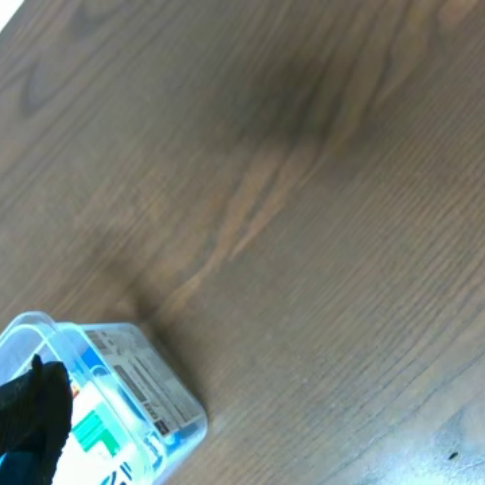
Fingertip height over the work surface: 21 cm
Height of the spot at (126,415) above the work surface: 7 cm
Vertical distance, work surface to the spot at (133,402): 6 cm
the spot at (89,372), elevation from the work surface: 7 cm
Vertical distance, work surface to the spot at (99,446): 7 cm
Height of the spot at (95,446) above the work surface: 7 cm
